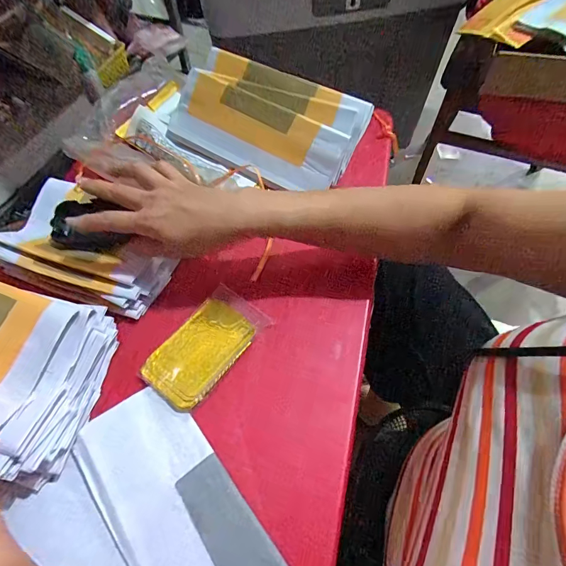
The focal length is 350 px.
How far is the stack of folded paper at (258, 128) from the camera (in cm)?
46.7
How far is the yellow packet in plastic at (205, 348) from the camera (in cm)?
35.5
